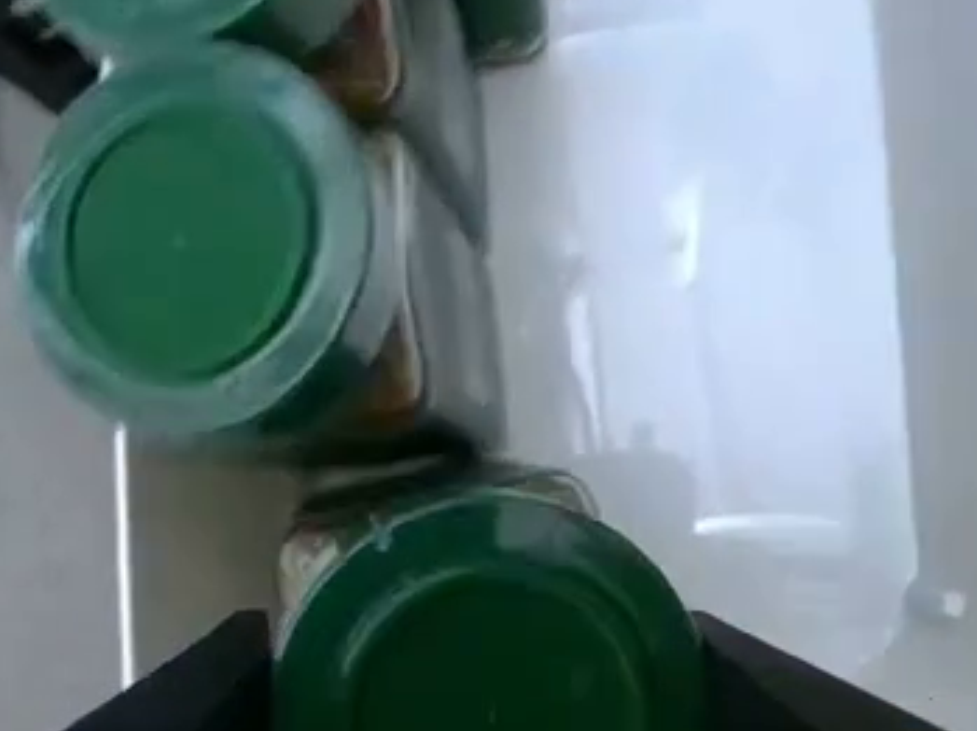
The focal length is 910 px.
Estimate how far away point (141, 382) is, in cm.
10.1
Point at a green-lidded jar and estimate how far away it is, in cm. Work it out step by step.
Pixel: (488, 673)
Endpoints: (275, 700), (701, 700)
Size in the image = 701 − 275 = 426 px
True size ≈ 4.2 cm
Distance from the camera = focal length × true size ÷ size in the image = 910 × 4.2 ÷ 426 = 9.0 cm
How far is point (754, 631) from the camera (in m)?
0.187
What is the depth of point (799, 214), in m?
0.188
